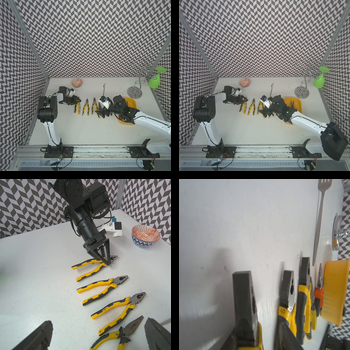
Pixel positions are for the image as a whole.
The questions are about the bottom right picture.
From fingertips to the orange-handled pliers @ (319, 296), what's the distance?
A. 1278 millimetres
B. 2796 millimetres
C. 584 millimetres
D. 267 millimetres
D
